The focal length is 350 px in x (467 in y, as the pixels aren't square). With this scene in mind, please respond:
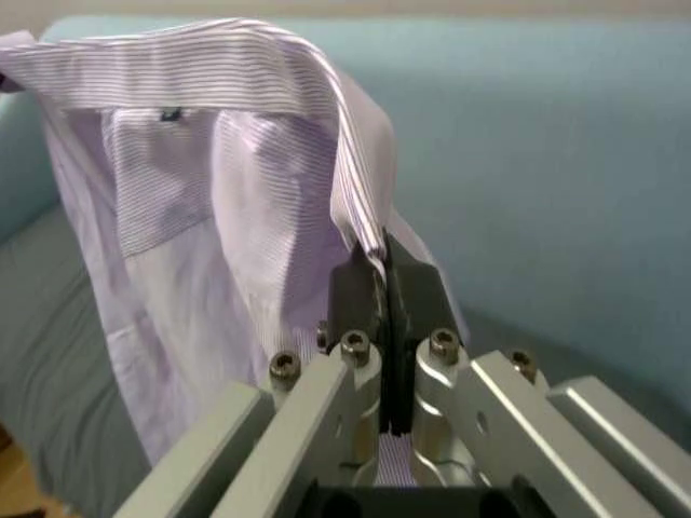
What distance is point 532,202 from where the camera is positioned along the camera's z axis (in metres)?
0.541

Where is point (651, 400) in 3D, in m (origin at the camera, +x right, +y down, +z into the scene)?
(0.481, 0.162, 0.531)

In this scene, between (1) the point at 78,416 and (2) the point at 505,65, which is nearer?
(2) the point at 505,65

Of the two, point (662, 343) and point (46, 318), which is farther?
point (46, 318)

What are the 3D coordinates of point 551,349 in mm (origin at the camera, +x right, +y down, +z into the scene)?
(373, 117, 612)

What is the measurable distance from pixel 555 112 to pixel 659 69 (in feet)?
0.347

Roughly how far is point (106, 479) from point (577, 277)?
85.4 cm

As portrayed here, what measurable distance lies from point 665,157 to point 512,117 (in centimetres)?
18.2

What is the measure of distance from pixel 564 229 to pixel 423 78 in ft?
0.917

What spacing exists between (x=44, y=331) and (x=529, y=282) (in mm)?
1055

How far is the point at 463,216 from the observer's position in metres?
0.621

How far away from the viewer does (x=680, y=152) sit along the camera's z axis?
414mm

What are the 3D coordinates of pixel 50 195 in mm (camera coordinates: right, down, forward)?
(-989, -167, 1174)

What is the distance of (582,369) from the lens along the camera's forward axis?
0.575 meters

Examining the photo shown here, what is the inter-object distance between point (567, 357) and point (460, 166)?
31.2 cm

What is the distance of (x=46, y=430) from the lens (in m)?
0.693

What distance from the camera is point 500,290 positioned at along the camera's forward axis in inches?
25.54

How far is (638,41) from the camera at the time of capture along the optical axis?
0.417 m

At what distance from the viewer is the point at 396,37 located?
56.7 centimetres

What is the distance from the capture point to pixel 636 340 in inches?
21.61
